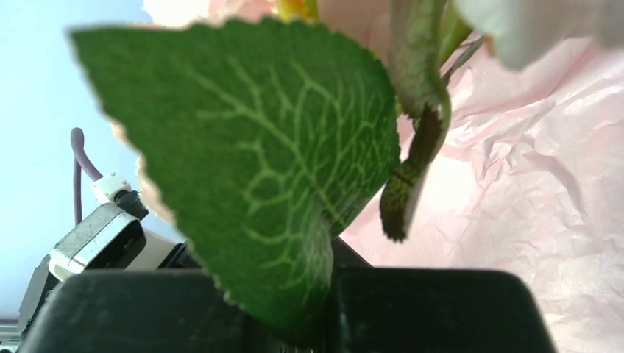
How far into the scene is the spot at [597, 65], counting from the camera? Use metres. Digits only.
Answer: 0.255
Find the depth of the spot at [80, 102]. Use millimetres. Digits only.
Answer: 689
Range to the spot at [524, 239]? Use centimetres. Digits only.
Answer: 28.9
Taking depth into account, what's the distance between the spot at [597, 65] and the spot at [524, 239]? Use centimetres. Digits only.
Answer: 15.6
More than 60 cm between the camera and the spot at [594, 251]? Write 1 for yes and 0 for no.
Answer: 0
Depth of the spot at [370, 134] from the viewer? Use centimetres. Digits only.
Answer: 7.8
